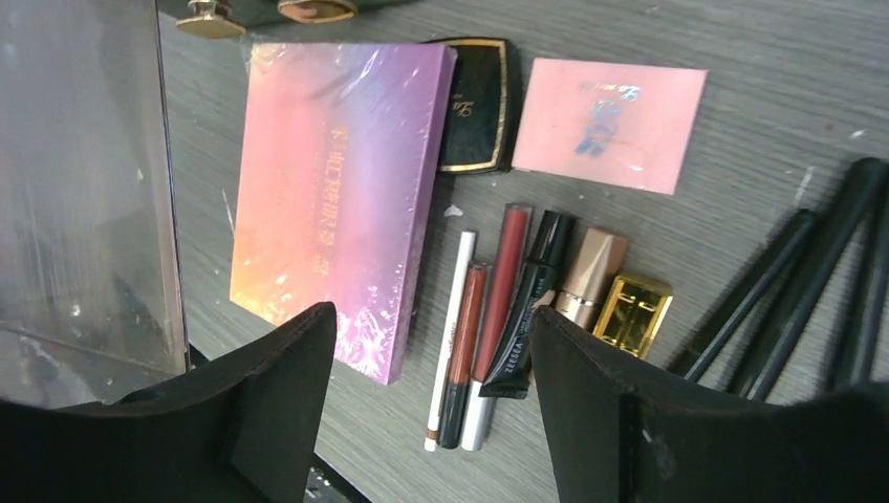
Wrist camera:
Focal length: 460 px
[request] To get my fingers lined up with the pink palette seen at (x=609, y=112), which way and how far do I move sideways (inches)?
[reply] 3.1 inches to the right
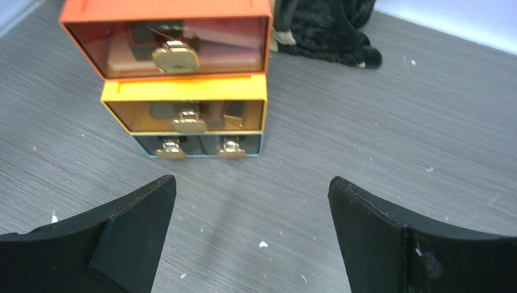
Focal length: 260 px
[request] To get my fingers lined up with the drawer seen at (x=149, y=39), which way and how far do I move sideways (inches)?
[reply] 3.4 inches to the left
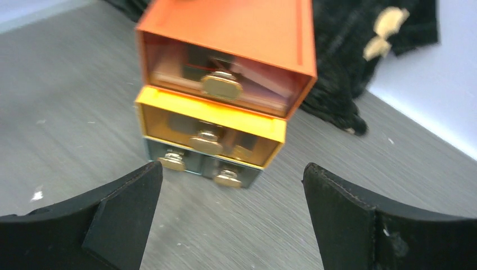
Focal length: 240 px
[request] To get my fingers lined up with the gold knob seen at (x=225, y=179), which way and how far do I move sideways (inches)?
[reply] 0.4 inches to the left
